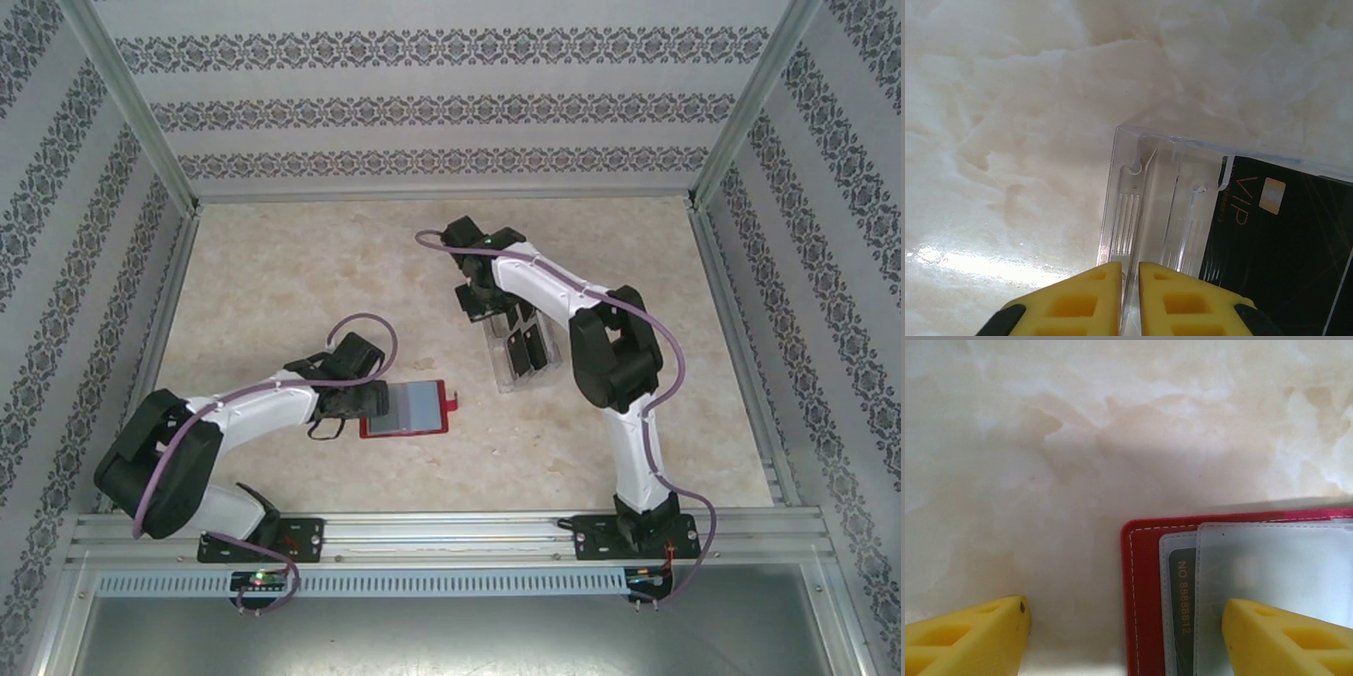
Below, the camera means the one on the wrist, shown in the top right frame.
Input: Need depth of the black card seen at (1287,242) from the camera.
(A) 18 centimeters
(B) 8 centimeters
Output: B
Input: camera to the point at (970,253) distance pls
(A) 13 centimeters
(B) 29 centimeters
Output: A
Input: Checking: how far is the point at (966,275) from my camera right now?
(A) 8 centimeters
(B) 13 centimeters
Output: B
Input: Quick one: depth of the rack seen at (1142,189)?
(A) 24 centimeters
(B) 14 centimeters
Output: B
